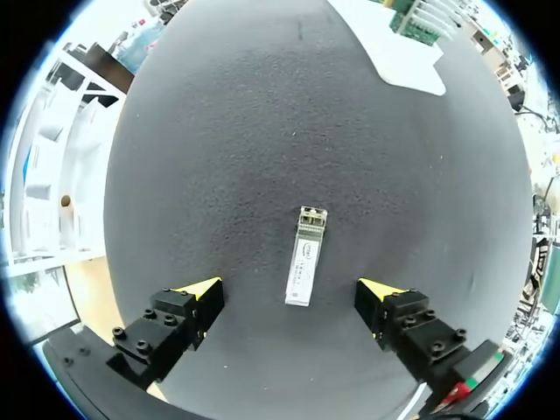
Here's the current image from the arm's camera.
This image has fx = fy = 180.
Prompt: Determine whether the optical module is narrower than 3.5 centimetres.
Response: yes

Prompt: Camera-to-optical module range? Use a full sentence.
Response: The camera is separated from the optical module by 9.8 centimetres.

